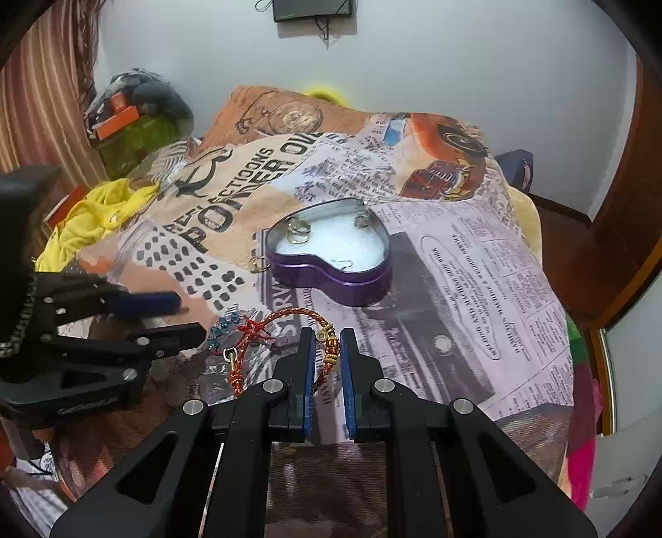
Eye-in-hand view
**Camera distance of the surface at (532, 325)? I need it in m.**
0.159m

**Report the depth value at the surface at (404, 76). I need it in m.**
0.965m

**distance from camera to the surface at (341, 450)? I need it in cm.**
11.1cm

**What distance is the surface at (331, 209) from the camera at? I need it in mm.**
237mm

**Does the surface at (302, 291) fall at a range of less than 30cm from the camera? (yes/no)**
yes

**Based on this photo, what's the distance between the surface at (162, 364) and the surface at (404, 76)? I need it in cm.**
144.6cm

